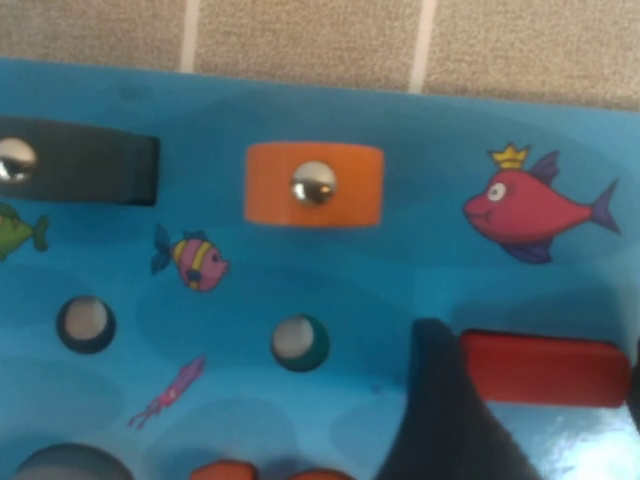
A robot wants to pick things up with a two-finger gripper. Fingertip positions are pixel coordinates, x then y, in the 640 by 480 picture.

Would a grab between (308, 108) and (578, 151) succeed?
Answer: No

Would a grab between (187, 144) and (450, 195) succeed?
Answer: Yes

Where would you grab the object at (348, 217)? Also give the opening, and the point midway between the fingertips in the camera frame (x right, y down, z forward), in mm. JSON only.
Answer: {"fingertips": [[313, 275], [315, 96]], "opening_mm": 35, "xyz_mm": [0, -12, 117]}

